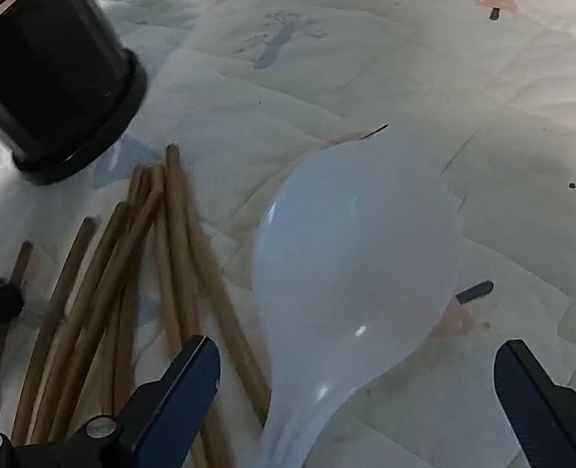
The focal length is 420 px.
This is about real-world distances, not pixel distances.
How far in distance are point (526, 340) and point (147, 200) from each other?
173 mm

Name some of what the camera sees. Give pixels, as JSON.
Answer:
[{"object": "translucent plastic ladle", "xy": [353, 246]}]

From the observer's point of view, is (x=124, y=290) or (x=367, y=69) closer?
(x=124, y=290)

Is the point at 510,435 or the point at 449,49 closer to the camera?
the point at 510,435

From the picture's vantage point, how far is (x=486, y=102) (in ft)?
0.598

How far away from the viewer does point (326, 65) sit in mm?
221

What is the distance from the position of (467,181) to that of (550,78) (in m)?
0.084

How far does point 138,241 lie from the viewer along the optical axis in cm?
18.8

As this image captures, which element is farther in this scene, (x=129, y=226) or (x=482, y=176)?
(x=129, y=226)

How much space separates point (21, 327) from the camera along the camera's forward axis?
0.644 ft

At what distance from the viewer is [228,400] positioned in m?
0.151

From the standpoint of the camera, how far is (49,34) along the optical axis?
0.178 m

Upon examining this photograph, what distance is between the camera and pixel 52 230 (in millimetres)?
221

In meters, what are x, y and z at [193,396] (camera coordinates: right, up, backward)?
(-0.025, -0.040, -0.099)

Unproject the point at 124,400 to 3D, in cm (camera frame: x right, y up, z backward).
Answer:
(-7.0, -6.9, -15.8)

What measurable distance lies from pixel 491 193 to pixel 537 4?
154mm

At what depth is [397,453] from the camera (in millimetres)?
125

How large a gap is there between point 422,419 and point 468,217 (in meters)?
0.081
